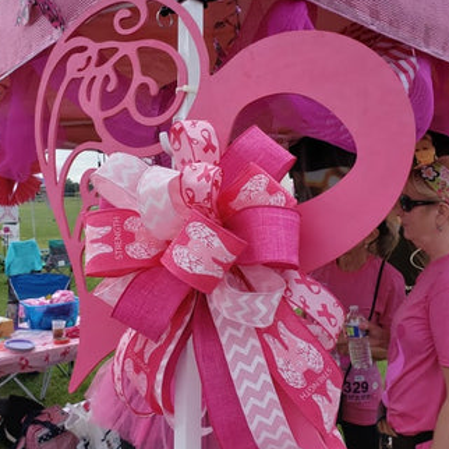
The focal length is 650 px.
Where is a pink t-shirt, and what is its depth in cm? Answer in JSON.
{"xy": [381, 315], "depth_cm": 203.6}
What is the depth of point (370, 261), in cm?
206.5
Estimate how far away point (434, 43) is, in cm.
161.0
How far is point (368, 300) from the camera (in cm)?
203.2
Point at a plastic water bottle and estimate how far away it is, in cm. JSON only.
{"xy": [357, 339], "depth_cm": 193.6}
